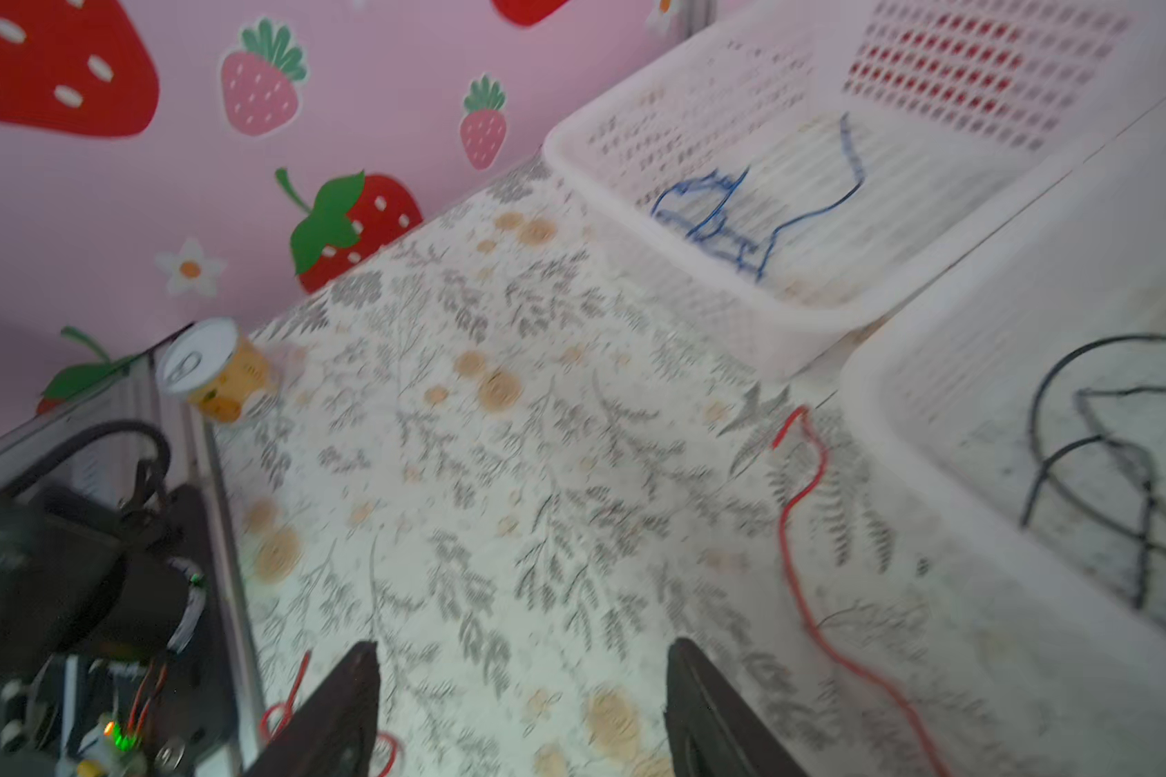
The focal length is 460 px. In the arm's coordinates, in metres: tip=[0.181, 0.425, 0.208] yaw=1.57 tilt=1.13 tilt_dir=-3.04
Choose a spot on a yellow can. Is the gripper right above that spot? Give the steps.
Yellow can: at (219, 372)
Going straight down, the gripper lands at: (602, 742)
Offset right in the image ≈ -0.284 m
Offset up in the image ≈ 0.232 m
Image right, in the arm's axes = (cos(yaw), sin(yaw)) = (cos(1.57), sin(1.57)) = (0.001, 1.000)
Image up, in the arm's axes = (-sin(yaw), cos(yaw)) = (-1.000, 0.001)
Move = offset right × image right + offset up × image up = -0.284 × (0.001, 1.000) + 0.232 × (-1.000, 0.001) = (-0.232, -0.284) m
Goal = tip + move = (0.181, 0.425) + (-0.232, -0.284) = (-0.051, 0.141) m
Distance to move = √((-0.232)² + (-0.284)²) = 0.367 m
Lined up (within 0.02 m)? 0.367 ≥ 0.02, so no
